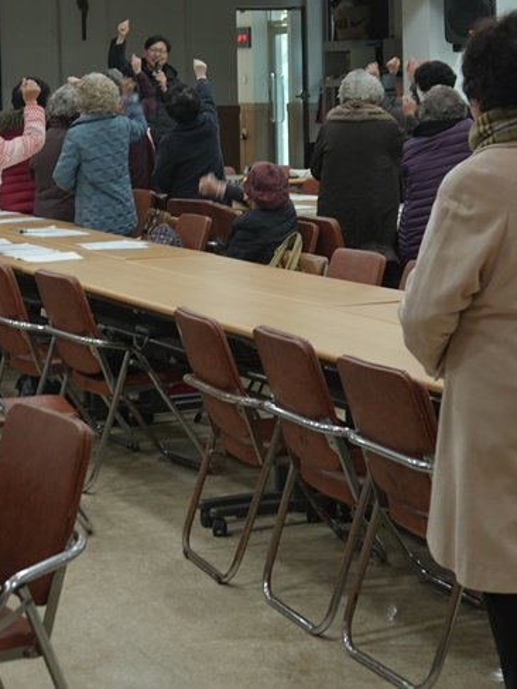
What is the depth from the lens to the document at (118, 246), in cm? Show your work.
Edges: (79, 246), (148, 243)
Physical size across the view ≈ 34.7 cm
Apparent size = √((148 − 79)² + (246 − 243)²) = 69 px
Focal length ≈ 1570 px
Depth = focal length × physical size / apparent size = 1570 × 34.7 / 69 = 789.6 cm
